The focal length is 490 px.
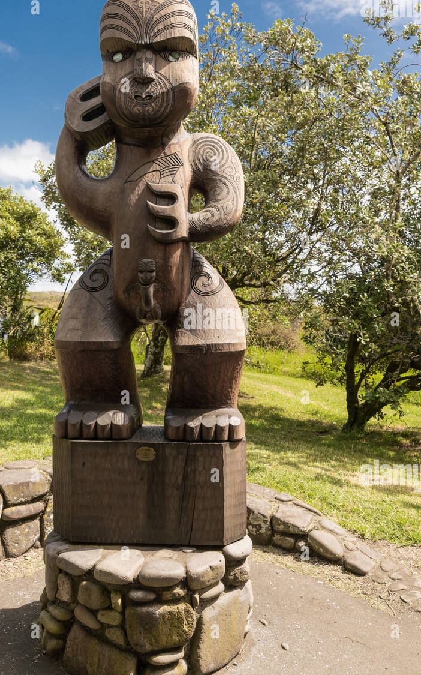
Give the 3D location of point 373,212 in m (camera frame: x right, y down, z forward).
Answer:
(2.22, -1.69, 6.59)

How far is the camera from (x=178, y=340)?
7.72 feet

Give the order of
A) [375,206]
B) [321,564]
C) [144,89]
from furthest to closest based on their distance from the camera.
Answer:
[375,206] → [321,564] → [144,89]

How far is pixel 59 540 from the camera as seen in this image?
247cm

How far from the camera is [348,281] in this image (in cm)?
652

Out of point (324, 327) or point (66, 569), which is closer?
point (66, 569)

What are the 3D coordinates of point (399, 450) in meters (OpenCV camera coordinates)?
(2.73, 1.63, 6.93)

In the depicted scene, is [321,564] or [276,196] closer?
[321,564]

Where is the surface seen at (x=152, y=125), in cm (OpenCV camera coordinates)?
(-27, -98, 228)

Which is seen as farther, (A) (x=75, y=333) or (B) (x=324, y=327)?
(B) (x=324, y=327)

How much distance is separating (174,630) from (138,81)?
8.13 ft

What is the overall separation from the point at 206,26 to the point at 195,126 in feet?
5.58

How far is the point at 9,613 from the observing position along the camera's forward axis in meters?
2.80

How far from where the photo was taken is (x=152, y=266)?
2.26 meters

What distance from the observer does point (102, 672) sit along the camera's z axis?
220cm

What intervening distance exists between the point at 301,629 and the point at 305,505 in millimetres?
1515

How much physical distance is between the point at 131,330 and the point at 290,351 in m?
11.3

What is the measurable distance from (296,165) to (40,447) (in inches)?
200

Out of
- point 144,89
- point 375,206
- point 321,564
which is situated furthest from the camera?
point 375,206

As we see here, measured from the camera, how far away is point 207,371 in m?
2.37

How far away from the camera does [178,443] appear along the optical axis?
2353 millimetres

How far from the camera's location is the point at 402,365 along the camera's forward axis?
6887 mm

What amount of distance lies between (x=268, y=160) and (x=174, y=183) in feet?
17.5
